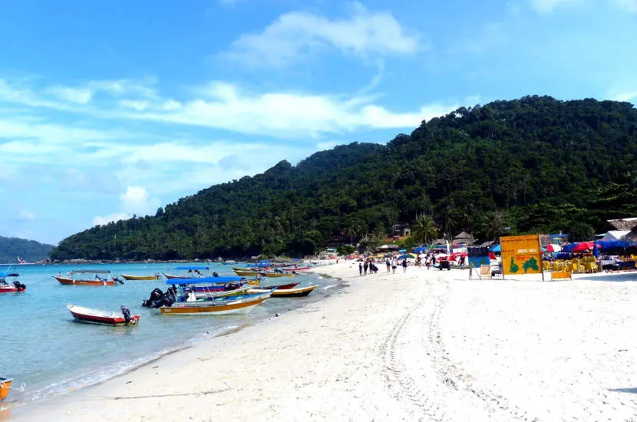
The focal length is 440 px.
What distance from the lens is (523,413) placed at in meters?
5.62

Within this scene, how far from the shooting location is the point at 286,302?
88.7ft

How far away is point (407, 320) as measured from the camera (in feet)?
45.2

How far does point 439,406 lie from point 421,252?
7296cm

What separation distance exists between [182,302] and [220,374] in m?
14.7

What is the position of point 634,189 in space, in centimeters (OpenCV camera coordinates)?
(4102, -284, 5684)

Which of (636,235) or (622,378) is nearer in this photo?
(622,378)

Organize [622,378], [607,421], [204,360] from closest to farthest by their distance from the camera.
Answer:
[607,421], [622,378], [204,360]

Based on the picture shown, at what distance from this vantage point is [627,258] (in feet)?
91.5

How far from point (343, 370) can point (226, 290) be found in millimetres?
22969

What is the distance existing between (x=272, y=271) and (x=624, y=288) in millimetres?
44223

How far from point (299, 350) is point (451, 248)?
60.7m

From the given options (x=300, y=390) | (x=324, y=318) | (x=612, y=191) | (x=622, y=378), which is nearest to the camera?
(x=622, y=378)

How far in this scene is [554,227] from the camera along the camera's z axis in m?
65.8

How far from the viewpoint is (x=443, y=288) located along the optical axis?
22.7 meters

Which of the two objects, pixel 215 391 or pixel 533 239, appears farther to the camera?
pixel 533 239

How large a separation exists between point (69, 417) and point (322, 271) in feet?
184

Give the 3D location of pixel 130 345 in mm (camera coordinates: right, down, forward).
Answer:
(-6683, 4797, 15586)

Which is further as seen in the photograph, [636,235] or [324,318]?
[636,235]

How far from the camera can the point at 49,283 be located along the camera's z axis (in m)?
64.5

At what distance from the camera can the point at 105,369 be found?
1208 centimetres

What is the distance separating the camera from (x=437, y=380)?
7.25 metres

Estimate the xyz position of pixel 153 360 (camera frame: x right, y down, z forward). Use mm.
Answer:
(-4823, 4373, 12820)
